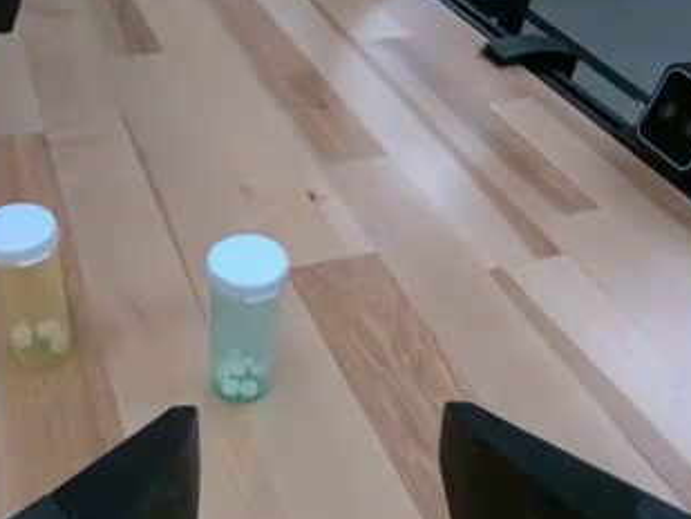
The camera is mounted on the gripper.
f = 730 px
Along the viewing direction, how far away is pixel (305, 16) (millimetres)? approximately 544 millimeters
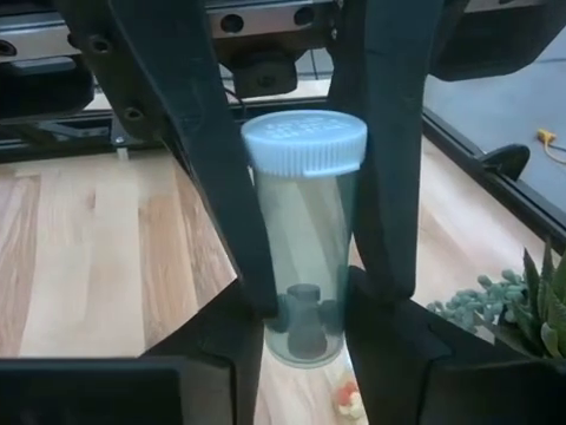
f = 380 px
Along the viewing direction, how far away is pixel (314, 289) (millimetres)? approximately 90 millimeters
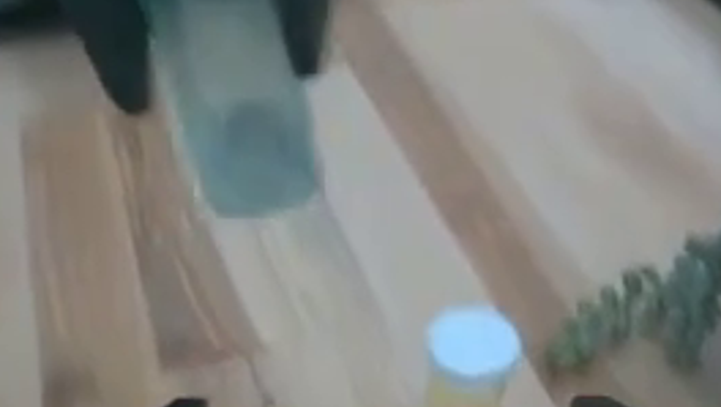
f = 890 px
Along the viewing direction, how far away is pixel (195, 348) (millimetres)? approximately 329 millimeters
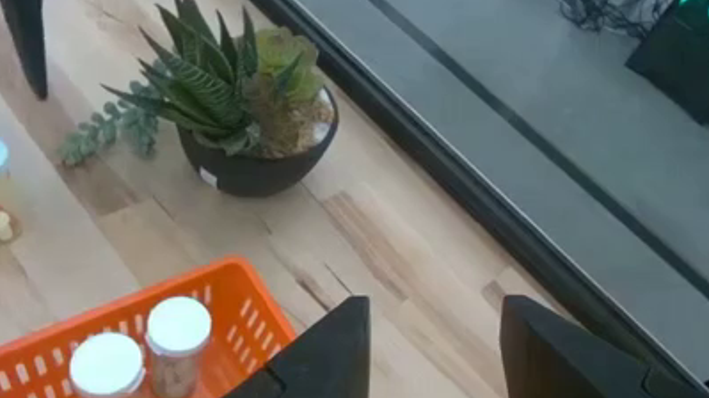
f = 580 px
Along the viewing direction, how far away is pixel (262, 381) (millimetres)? approximately 71 millimeters
